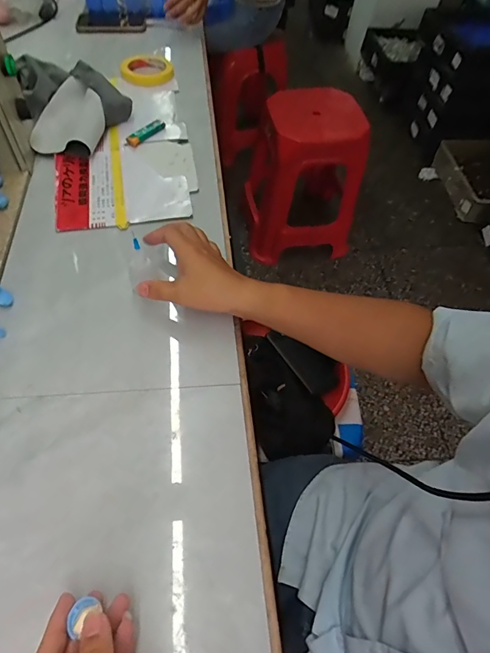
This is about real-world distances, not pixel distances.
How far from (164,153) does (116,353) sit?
382 mm

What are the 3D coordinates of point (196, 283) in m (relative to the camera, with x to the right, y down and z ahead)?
(-0.058, -0.050, 0.476)

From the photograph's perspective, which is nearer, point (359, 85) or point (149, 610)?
point (149, 610)

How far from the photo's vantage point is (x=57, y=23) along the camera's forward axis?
3.159ft

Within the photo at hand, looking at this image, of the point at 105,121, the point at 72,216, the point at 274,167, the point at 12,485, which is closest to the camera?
the point at 12,485

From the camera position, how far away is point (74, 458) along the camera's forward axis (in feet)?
1.37

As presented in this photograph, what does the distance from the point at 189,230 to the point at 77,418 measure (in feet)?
0.86

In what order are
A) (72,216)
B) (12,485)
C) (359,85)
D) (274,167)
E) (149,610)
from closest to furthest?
(149,610)
(12,485)
(72,216)
(274,167)
(359,85)

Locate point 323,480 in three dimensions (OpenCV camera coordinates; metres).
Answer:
(0.106, 0.212, 0.579)

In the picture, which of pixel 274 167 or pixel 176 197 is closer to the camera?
pixel 176 197

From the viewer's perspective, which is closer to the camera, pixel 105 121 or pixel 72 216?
pixel 72 216

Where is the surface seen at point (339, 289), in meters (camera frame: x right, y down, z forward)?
(0.329, -0.130, 1.498)

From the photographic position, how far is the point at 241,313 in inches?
19.22

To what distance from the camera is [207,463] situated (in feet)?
1.40

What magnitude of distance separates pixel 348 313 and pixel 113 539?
341mm

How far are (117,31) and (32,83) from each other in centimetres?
35.7

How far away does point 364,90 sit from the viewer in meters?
2.23

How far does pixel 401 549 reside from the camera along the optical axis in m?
0.42

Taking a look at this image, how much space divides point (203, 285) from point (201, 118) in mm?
438

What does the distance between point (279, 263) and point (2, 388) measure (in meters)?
1.17

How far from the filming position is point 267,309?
480 mm

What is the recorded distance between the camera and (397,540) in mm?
433

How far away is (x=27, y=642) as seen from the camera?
1.121 ft
